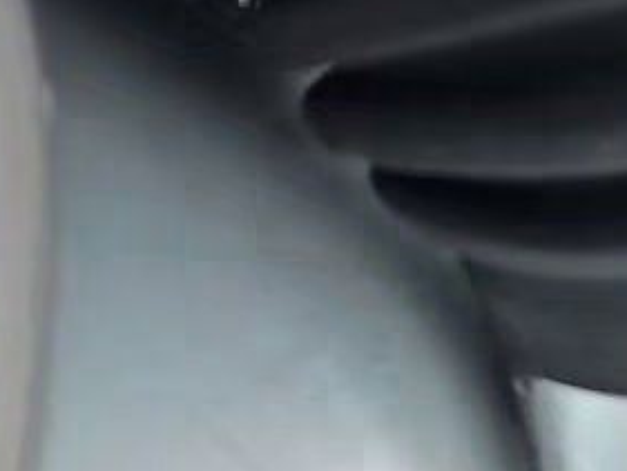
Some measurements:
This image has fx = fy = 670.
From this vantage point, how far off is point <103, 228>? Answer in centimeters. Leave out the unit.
6.0
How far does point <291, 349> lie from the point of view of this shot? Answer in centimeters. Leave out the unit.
7.2
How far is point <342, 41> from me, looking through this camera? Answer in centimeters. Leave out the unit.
6.2
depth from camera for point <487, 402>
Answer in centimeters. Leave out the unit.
8.7
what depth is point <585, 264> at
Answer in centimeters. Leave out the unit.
6.7
